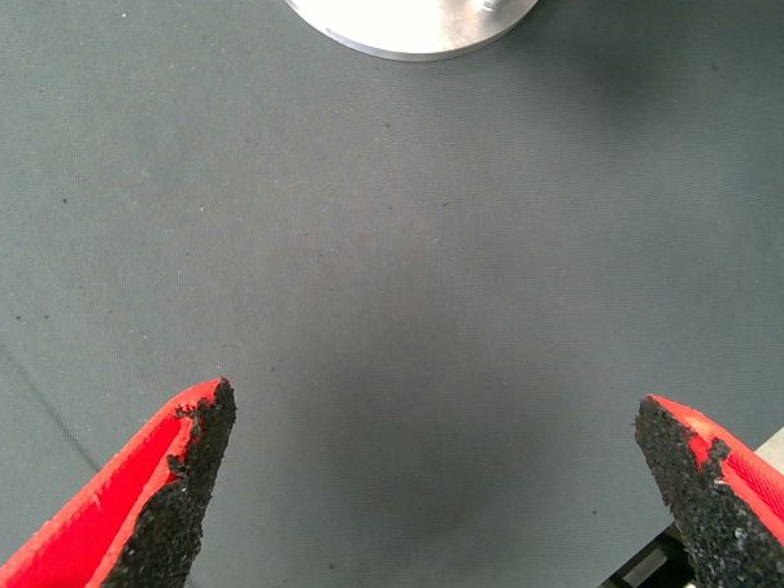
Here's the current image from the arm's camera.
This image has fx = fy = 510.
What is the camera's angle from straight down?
8°

